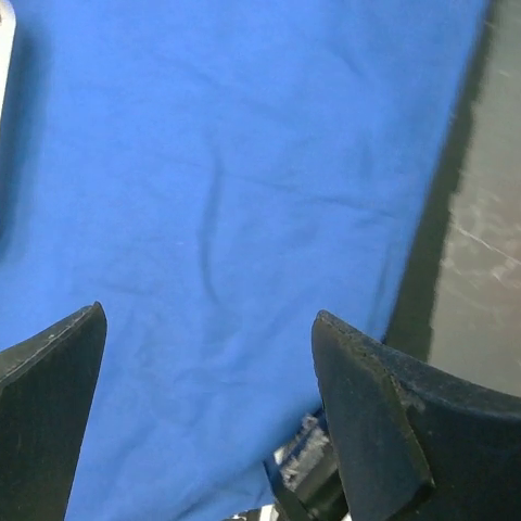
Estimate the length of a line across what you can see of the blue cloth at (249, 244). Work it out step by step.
Real span ≈ 40.9 cm
Endpoints: (6, 105), (387, 323)
Span in the image = √((387 − 6)² + (323 − 105)²) = 439 px
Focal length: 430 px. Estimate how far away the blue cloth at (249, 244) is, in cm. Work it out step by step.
Distance from the camera = focal length × real span ÷ span in the image = 430 × 40.9 ÷ 439 = 40.1 cm
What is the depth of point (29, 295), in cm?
41.7
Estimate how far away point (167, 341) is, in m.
0.408
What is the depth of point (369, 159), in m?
0.380
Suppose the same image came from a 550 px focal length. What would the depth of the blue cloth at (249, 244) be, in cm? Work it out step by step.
Distance from the camera = focal length × real span ÷ span in the image = 550 × 40.9 ÷ 439 = 51.2 cm
